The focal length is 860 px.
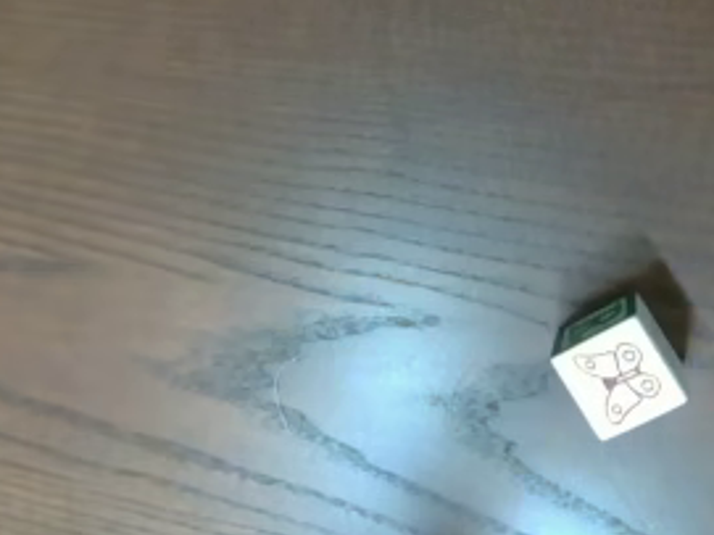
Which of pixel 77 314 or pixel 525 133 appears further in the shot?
pixel 77 314

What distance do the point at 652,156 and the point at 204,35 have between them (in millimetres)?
160

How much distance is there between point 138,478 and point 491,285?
0.17 meters

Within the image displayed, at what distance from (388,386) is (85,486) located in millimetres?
146

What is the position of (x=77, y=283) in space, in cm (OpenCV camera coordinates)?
(-11.3, 0.6, 34.5)

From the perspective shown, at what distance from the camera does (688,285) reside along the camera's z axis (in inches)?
10.95

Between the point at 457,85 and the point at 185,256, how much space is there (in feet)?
0.40

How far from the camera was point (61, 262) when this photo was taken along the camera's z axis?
13.56 inches

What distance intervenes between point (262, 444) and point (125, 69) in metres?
0.15

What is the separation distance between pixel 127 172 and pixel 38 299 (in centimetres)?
7.1

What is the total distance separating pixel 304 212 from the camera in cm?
31.0

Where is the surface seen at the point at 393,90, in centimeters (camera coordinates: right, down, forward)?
(1.2, -6.0, 29.1)

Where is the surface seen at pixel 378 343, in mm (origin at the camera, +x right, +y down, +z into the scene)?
(7, 27, 314)

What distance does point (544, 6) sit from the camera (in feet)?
0.89

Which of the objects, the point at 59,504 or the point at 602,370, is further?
the point at 59,504

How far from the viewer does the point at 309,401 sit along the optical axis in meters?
0.33

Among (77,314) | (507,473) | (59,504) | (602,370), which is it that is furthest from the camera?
(59,504)

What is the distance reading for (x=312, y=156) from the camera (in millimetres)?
304

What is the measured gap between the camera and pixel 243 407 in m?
0.34

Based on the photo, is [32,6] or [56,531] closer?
[32,6]

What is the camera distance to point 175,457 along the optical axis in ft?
1.15

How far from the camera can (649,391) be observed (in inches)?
10.19

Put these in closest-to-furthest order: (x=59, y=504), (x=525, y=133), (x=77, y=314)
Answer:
1. (x=525, y=133)
2. (x=77, y=314)
3. (x=59, y=504)
